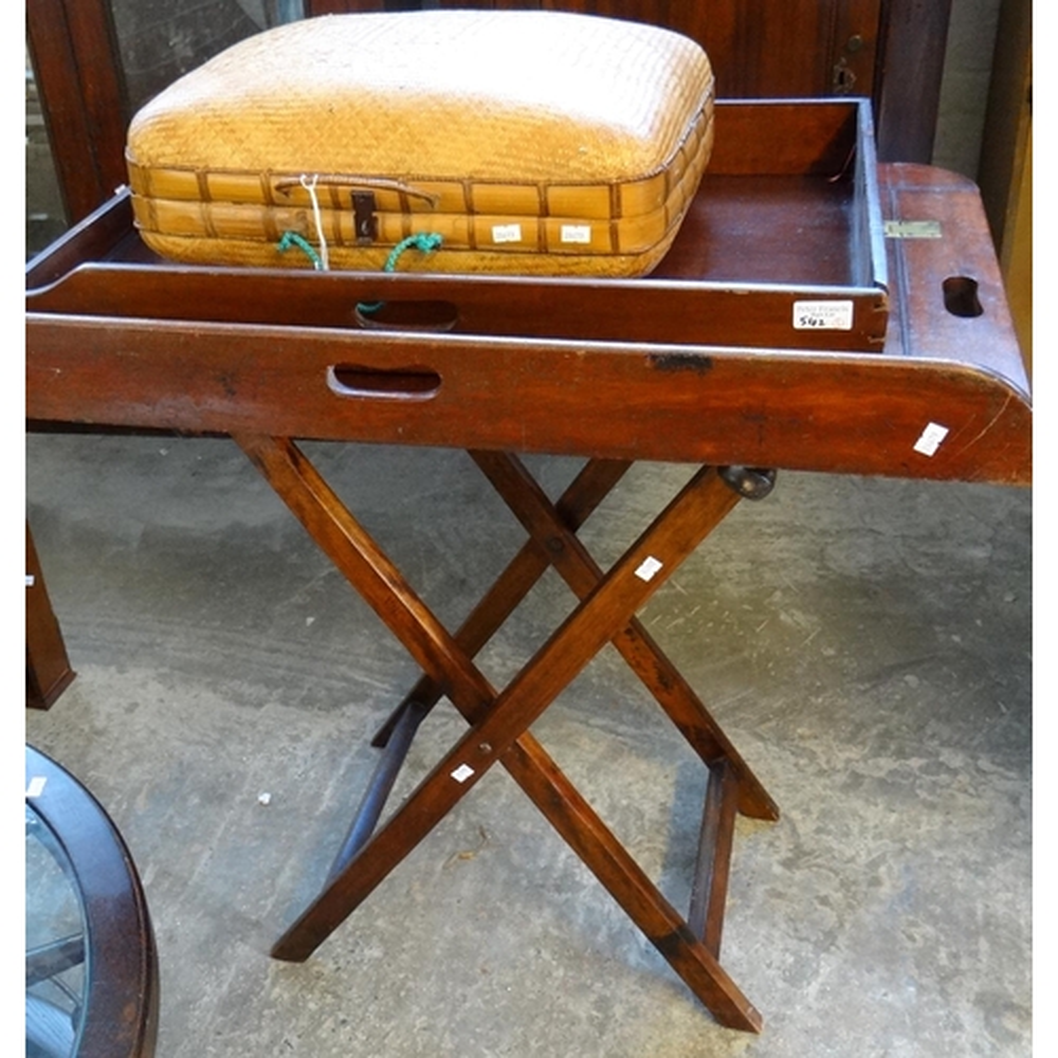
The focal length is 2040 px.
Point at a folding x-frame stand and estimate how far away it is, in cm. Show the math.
Pixel: (536, 695)
Opposite edges: (290, 441), (726, 1025)
Span in the image = √((726 − 290)² + (1025 − 441)²) = 729 px
True span ≈ 69.2 cm
Distance from the camera = focal length × true span ÷ span in the image = 2040 × 69.2 ÷ 729 = 193.6 cm
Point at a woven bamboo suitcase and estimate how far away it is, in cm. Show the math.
Pixel: (428, 147)
Opposite edges: (128, 159), (712, 130)
Span in the image = √((712 − 128)² + (159 − 130)²) = 585 px
True span ≈ 48.9 cm
Distance from the camera = focal length × true span ÷ span in the image = 2040 × 48.9 ÷ 585 = 170.5 cm
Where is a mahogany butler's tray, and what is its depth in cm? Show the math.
Pixel: (593, 379)
Opposite edges: (34, 422), (1016, 354)
Span in the image = √((1016 − 34)² + (422 − 354)²) = 984 px
True span ≈ 82.1 cm
Distance from the camera = focal length × true span ÷ span in the image = 2040 × 82.1 ÷ 984 = 170.2 cm
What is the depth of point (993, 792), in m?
2.270
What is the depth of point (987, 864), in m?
2.168
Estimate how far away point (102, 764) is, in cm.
238.0
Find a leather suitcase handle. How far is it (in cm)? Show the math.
Pixel: (356, 185)
Opposite edges: (278, 180), (439, 195)
Span in the image = √((439 − 278)² + (195 − 180)²) = 162 px
True span ≈ 13.4 cm
Distance from the camera = focal length × true span ÷ span in the image = 2040 × 13.4 ÷ 162 = 168.7 cm
